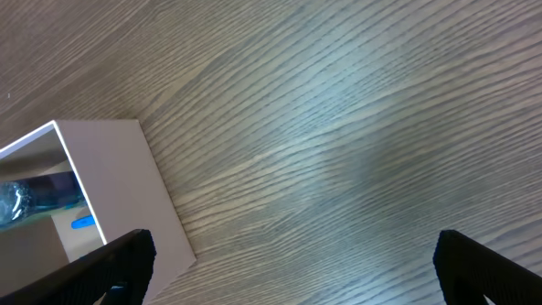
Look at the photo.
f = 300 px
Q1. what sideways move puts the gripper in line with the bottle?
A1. Left 10.0 inches.

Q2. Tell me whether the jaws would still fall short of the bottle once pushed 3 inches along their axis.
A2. Yes.

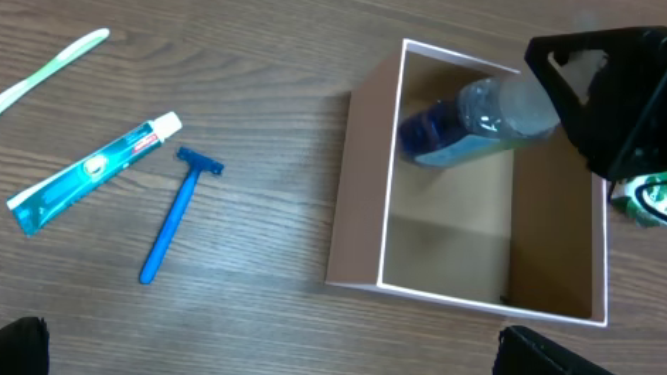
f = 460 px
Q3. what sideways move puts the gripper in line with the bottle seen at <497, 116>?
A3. Right 6.1 inches.

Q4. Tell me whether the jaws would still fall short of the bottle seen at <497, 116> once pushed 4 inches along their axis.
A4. Yes.

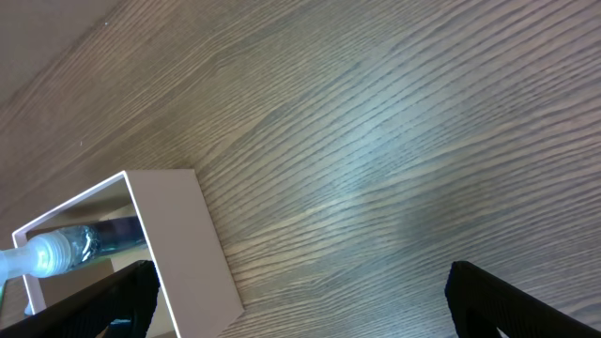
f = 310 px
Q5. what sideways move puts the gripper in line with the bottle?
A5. Left 9.2 inches.

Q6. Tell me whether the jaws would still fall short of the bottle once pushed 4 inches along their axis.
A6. Yes.

